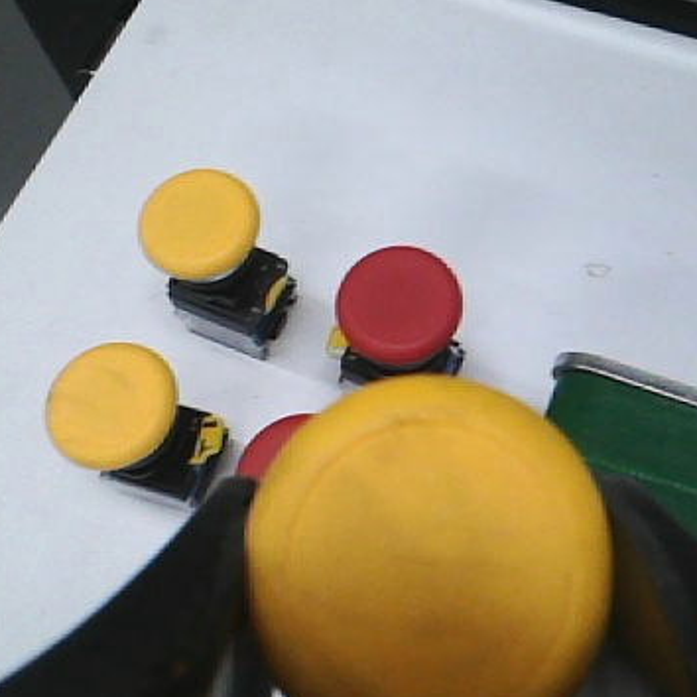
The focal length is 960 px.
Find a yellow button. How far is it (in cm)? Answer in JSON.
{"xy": [430, 560], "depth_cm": 10.0}
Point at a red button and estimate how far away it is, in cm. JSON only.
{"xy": [398, 308], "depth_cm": 28.5}
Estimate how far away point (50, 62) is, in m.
0.684
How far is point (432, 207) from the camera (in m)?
0.385
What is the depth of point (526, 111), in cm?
40.1
